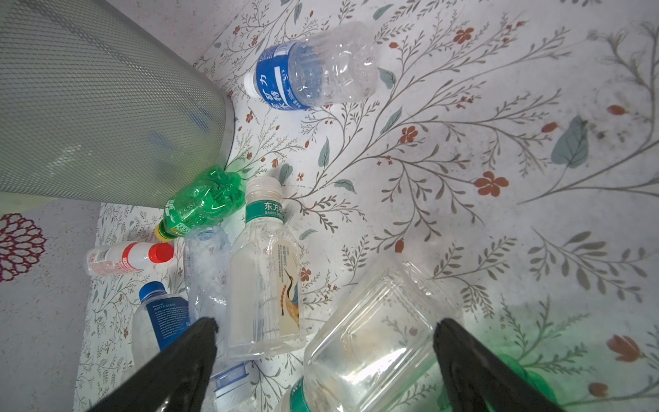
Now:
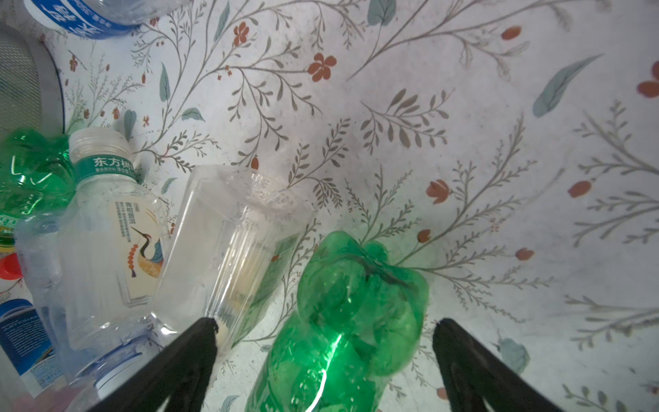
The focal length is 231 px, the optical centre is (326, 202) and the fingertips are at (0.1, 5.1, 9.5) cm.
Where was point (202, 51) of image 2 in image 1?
[367, 138]
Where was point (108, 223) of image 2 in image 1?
[271, 262]
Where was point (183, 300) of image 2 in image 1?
[348, 368]
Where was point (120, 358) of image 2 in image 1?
[237, 375]
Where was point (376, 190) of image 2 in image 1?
[539, 318]
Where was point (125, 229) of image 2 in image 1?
[281, 270]
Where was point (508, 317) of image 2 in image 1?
out of view
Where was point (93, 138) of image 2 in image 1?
[265, 185]
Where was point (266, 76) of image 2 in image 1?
[427, 175]
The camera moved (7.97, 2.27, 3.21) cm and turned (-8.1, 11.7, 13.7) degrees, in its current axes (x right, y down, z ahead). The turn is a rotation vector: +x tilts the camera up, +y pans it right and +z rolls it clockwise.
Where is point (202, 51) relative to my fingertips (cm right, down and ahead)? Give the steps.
In image 1: (367, 138)
Lens distortion: small
Without the rotation = (367, 138) rotated by (8.1, -11.7, -13.7) degrees = (300, 99)
Shift in x = 300 − 202 = 98 px
Pixels from centre = 300 − 326 = -26 px
Depth = (focal length × move right − pixels from centre × move ahead) / shift = (231 × 7.97 − (-26) × 3.21) / 98 = (1841.07 − (-83.46)) / 98 = 1924.53 / 98 = 19.6 cm
Right of the camera ≈ -10.6 cm
Down from the camera ≈ -12.0 cm
From the fingertips = (right, down, depth) − fingertips = (-10.6, -12.0, 19.6) − (0.1, 5.1, 9.5) = (-10.7, -17.1, 10.1) cm
If I closed now, would that point be between the fingertips? no
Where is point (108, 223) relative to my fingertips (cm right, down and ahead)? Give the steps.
In image 1: (271, 262)
Lens distortion: small
Without the rotation = (271, 262) rotated by (8.1, -11.7, -13.7) degrees = (234, 248)
Shift in x = 234 − 108 = 126 px
Pixels from centre = 234 − 326 = -92 px
Depth = (focal length × move right − pixels from centre × move ahead) / shift = (231 × 7.97 − (-92) × 3.21) / 126 = (1841.07 − (-295.32)) / 126 = 2136.39 / 126 = 17.0 cm
Right of the camera = (x − centre x) × depth / focal length = (108 − 326) × 17.0 / 231 = -16.0 cm
Down from the camera = (y − centre y) × depth / focal length = (223 − 202) × 17.0 / 231 = 1.5 cm
From the fingertips = (right, down, depth) − fingertips = (-16.0, 1.5, 17.0) − (0.1, 5.1, 9.5) = (-16.1, -3.6, 7.5) cm
If I closed now, would that point be between the fingertips? no
